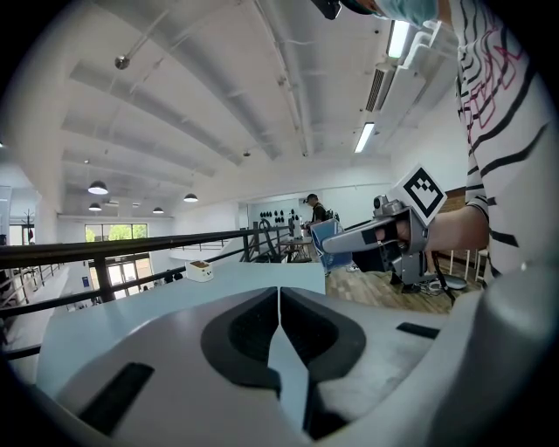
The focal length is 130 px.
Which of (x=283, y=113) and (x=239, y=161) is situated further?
(x=239, y=161)

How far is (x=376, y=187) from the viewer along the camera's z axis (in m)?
3.878

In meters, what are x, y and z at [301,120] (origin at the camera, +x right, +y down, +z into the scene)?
(0.521, -2.448, 2.617)

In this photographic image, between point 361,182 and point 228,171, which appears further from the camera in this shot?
point 228,171

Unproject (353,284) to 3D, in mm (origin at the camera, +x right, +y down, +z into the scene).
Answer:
(1247, 1027, 1954)

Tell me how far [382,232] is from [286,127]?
4.015 meters

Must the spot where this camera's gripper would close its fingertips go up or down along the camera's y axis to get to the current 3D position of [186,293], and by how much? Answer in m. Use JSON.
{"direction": "down", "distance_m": 0.271}

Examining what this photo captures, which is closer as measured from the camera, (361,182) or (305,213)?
(361,182)

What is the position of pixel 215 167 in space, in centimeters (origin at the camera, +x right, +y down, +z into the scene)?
(-266.8, -235.5, 492.2)

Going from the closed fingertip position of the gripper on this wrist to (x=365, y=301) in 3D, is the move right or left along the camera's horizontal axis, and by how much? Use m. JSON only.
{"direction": "right", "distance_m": 1.121}

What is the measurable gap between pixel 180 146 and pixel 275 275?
188.28 inches

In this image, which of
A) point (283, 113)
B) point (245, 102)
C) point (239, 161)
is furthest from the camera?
point (239, 161)

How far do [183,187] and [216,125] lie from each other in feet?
12.681

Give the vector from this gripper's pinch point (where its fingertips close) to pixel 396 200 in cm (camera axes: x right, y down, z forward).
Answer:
(14.6, -8.4, 3.0)

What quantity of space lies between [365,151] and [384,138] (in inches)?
35.37

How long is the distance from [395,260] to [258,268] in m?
0.856

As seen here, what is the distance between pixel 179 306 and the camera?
0.382 meters

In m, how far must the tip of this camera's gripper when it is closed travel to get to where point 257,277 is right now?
0.676

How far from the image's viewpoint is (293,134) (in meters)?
3.421

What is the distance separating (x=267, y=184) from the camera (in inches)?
191.62

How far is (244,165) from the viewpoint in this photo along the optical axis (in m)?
5.062

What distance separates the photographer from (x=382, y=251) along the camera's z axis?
16.4 cm

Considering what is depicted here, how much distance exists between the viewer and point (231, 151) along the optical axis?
4139 mm

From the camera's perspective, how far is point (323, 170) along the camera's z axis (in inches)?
171.69

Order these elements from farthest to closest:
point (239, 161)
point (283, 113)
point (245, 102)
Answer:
point (239, 161) > point (283, 113) > point (245, 102)

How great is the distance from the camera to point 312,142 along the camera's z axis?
369.1 centimetres

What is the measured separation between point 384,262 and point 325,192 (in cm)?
459.3
